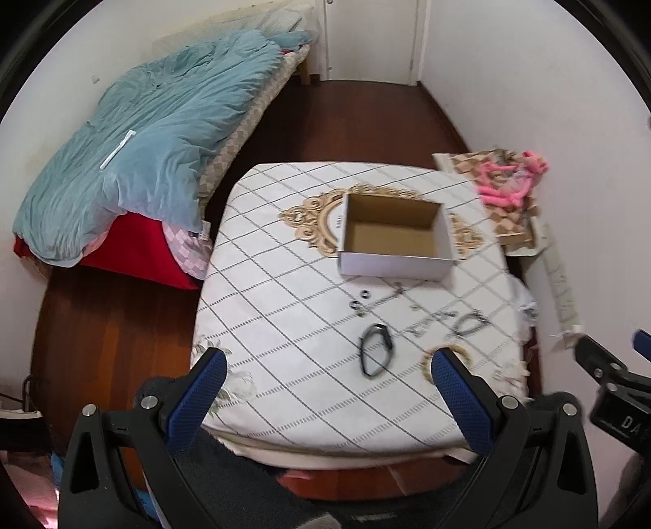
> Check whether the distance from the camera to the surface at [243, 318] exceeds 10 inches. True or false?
True
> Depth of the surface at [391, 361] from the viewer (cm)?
34.2
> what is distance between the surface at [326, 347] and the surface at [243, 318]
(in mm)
139
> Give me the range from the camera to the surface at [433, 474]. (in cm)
55.9
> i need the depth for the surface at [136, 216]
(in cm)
45.4
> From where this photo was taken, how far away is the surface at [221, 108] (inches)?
22.1
